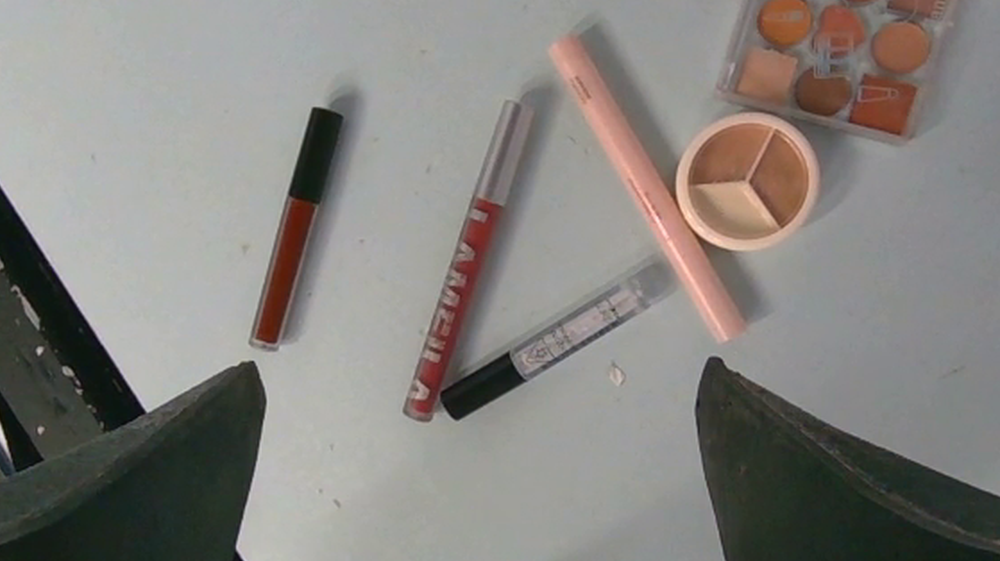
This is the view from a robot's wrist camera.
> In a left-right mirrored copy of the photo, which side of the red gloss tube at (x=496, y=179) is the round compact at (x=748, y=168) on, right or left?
left
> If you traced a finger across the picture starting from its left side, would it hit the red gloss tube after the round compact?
no
